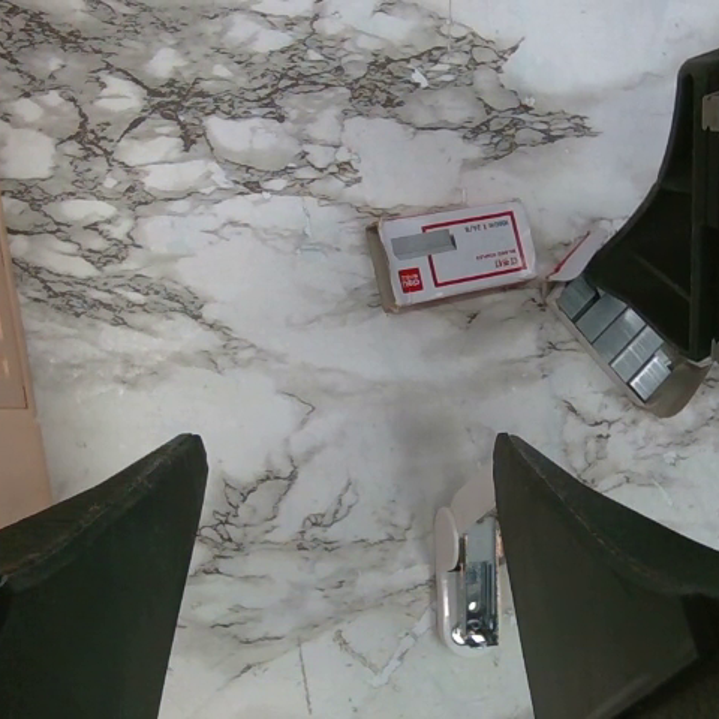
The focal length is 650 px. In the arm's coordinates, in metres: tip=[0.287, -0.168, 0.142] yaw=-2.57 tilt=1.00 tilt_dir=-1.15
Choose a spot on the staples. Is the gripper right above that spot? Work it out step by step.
Staples: pixel (625, 342)
Going straight down, the gripper lands at: (289, 444)
Offset right in the picture: about 0.156 m
Offset up in the picture: about 0.047 m
Picture right, in the arm's axes = (cos(yaw), sin(yaw)) = (cos(-2.57), sin(-2.57)) = (-0.841, -0.541)
Picture up, in the arm's axes = (-sin(yaw), cos(yaw)) = (0.541, -0.841)
Move = offset right * picture right + offset up * picture up = 0.156 * (-0.841, -0.541) + 0.047 * (0.541, -0.841) = (-0.106, -0.124) m
New position = tip + move = (0.287, -0.168) + (-0.106, -0.124) = (0.181, -0.292) m
Length of the move = sqrt((-0.106)^2 + (-0.124)^2) = 0.163 m
Lined up (within 0.02 m)? 0.163 >= 0.02, so no
